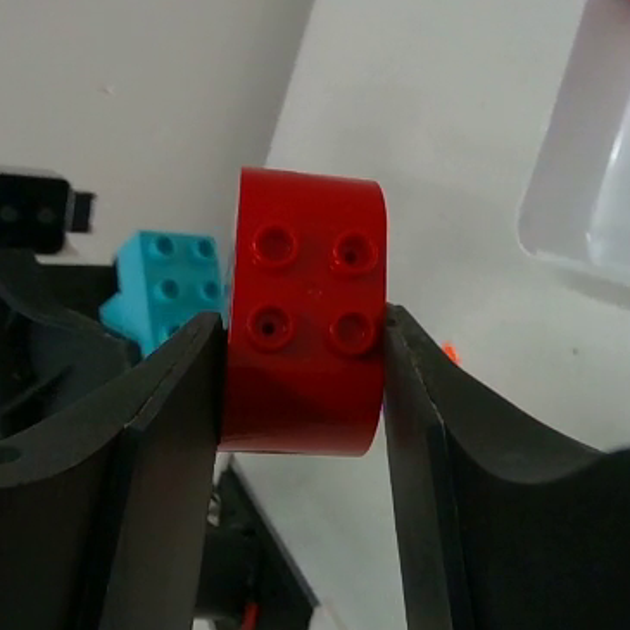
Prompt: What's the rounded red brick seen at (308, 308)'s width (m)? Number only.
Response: 0.030

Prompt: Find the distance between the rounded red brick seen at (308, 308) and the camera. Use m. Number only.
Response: 0.131

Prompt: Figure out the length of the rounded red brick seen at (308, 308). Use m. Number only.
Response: 0.056

